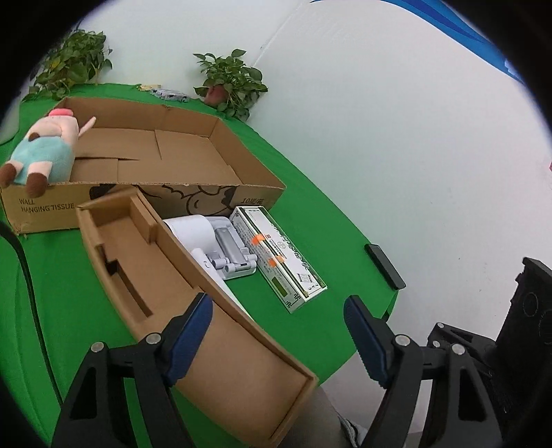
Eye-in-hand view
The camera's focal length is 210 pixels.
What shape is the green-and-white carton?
It is a long rectangular box.

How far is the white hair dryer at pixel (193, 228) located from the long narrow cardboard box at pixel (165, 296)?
The segment joining the white hair dryer at pixel (193, 228) and the long narrow cardboard box at pixel (165, 296) has a length of 7.8 cm.

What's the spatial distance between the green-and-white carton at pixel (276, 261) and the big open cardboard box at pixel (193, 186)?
The Euclidean distance from the green-and-white carton at pixel (276, 261) to the big open cardboard box at pixel (193, 186) measures 13.9 cm.

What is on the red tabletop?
The tabletop is green, not red; it has cardboard boxes, a carton and other items on it.

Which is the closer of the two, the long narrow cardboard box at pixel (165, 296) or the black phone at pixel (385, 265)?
Of the long narrow cardboard box at pixel (165, 296) and the black phone at pixel (385, 265), the one in front from the camera's view is the long narrow cardboard box.

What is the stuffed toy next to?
The stuffed toy is next to a large open cardboard box.

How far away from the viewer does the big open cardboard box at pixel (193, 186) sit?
The big open cardboard box at pixel (193, 186) is at a depth of 23.1 cm.

